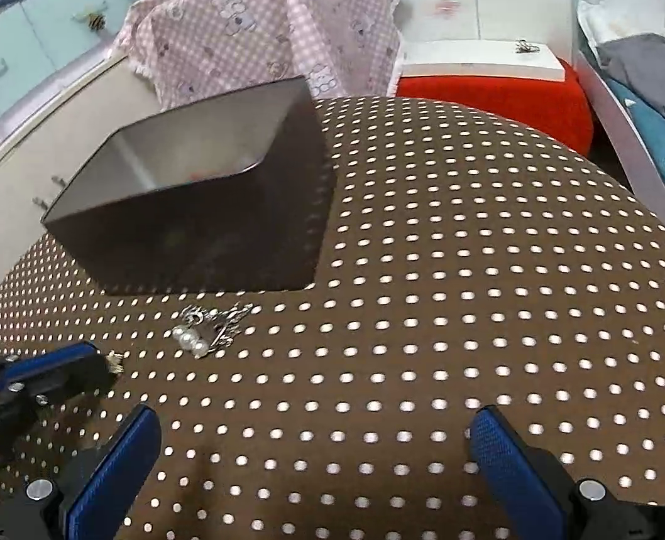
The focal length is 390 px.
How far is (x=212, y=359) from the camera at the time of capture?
166 millimetres

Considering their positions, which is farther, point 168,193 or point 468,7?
point 468,7

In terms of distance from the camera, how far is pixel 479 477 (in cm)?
10.8

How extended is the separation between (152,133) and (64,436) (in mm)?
191

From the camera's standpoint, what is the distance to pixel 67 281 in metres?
0.242

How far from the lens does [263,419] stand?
141mm

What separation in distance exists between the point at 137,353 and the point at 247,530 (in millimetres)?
109

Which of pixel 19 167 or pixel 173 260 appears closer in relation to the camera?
pixel 173 260

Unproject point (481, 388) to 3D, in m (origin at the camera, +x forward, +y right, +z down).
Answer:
(0.129, 0.054, 0.042)

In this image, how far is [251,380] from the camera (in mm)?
154

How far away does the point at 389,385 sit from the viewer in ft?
0.456

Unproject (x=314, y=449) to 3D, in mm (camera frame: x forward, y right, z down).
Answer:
(129, -6, 64)

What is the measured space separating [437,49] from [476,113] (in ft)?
3.914

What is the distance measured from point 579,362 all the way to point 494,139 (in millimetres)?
154

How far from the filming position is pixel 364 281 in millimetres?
175

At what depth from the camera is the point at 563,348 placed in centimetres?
13.0

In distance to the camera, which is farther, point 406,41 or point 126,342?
point 406,41

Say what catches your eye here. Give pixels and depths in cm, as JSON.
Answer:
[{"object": "round table", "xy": [440, 370], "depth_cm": 13.8}, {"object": "pink checked cloth", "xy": [265, 31], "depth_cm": 74.7}, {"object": "red bench", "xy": [497, 93], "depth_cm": 106.4}]
